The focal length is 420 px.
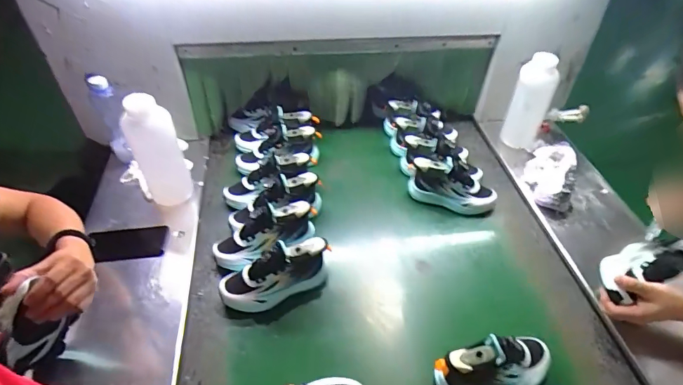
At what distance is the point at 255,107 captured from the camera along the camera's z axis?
121.0cm

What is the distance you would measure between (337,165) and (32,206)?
2.136ft

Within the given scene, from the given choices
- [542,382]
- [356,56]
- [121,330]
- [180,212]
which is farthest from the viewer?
[356,56]

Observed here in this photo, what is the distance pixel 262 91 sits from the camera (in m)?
1.158

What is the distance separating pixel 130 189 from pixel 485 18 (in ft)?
3.174

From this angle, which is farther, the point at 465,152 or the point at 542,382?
the point at 465,152

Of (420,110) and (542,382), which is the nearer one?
(542,382)

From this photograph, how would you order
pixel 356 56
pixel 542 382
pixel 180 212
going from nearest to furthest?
pixel 542 382 → pixel 180 212 → pixel 356 56

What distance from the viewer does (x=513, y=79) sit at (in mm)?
1109

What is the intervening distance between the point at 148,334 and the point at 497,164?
920mm

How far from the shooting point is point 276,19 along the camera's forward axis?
1.271 meters

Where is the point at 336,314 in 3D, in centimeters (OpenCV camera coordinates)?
(-0.9, 23.6, 80.2)

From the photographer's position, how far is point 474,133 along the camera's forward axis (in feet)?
4.007

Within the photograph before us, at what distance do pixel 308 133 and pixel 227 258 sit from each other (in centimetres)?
40.3

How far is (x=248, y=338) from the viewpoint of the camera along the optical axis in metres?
0.768

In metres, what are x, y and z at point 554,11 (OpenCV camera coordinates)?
(0.520, -0.439, 0.997)

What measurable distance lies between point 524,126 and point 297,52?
630mm

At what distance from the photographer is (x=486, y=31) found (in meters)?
1.050

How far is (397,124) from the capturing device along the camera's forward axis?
1.191 meters

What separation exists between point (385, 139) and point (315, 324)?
0.663 m

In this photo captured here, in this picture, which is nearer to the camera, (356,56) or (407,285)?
(407,285)

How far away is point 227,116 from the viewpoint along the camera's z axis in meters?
1.207

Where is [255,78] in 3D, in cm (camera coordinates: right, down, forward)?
(-22.5, -29.9, 111.9)
